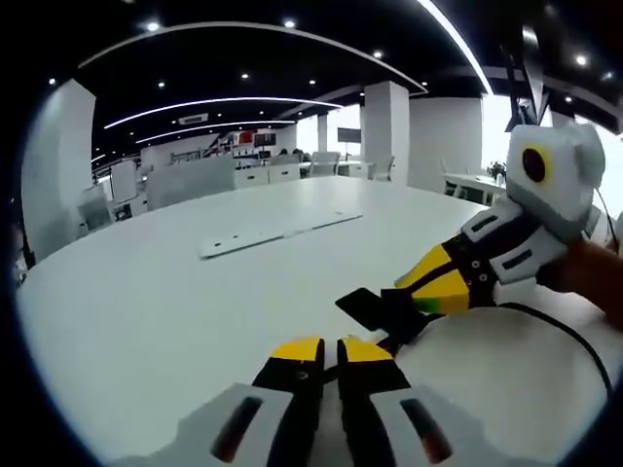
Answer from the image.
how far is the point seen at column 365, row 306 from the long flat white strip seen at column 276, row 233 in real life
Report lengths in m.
0.204
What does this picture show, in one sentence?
It shows a wide-angle view across a white tabletop in an office, with yellow, black and white gripper parts in the foreground and a long flat white strip lying on the table.
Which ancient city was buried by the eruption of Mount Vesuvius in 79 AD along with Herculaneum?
Pompeii
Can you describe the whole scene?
A fisheye camera looks over a large white tabletop with a thin white strip on it, while yellow-tipped gripper fingers reach in from the bottom and another yellow, black and white device sits at the right. Behind the table is an open office with chairs, desks, white pillars and bright windows. The ceiling is dark, with glowing line lights and small round spotlights.
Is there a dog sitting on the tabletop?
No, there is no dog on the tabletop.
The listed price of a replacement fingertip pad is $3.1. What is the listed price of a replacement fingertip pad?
The listed price is $3.1.
